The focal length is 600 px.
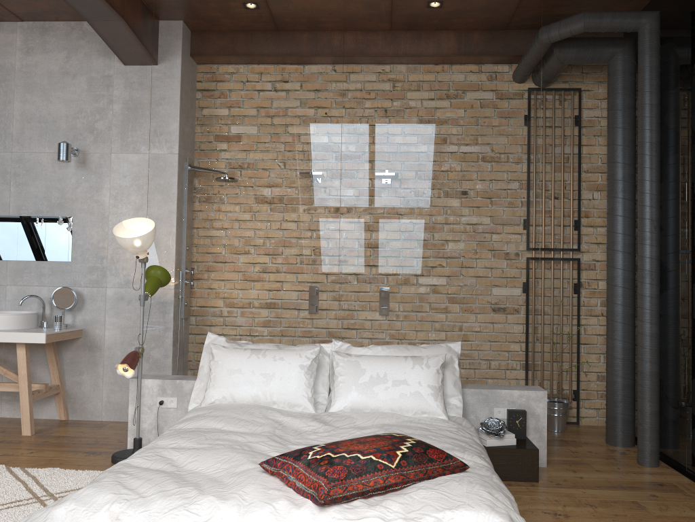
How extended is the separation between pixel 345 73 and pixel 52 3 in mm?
2492

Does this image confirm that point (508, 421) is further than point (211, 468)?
Yes

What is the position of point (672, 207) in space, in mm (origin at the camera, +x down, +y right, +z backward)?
(-369, 2247, -4164)

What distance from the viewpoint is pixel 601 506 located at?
326 cm

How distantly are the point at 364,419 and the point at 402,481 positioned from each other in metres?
1.14

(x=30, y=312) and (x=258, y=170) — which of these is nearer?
(x=258, y=170)

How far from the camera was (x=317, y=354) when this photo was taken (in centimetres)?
381

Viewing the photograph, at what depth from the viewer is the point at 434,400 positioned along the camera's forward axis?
11.8 feet

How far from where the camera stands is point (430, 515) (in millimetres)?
2067

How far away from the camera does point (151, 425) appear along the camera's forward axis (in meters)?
4.12

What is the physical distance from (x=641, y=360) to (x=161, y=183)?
3574 millimetres

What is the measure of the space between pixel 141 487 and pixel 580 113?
4.57 metres

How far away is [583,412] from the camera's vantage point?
17.0ft

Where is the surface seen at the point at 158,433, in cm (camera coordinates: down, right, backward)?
(117, -129, -411)

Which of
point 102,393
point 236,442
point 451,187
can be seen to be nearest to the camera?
point 236,442

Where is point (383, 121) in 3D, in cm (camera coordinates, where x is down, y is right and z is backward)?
(-100, 26, -431)

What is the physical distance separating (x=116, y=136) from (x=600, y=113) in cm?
418

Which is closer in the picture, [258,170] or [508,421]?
[508,421]

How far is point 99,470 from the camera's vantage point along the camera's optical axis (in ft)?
12.1

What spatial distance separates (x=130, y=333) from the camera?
500 cm

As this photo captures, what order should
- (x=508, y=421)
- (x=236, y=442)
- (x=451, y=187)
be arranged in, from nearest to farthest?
(x=236, y=442)
(x=508, y=421)
(x=451, y=187)

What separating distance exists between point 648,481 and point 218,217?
3312 millimetres

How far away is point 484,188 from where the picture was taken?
425 centimetres
